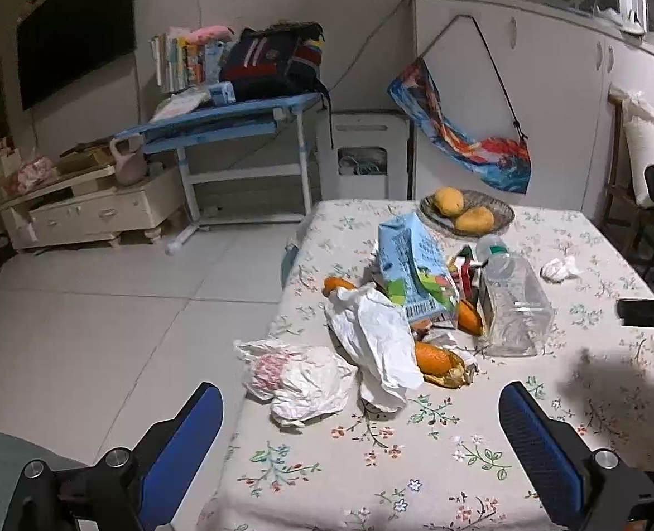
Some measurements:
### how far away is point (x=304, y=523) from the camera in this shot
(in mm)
186 mm from the camera.

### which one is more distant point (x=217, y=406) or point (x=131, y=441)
Point (x=131, y=441) is deeper.

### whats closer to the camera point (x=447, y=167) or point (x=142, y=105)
Point (x=447, y=167), I think.

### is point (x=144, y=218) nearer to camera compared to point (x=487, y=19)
Nope.

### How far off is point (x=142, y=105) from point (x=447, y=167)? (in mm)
Looks like 1567 mm.

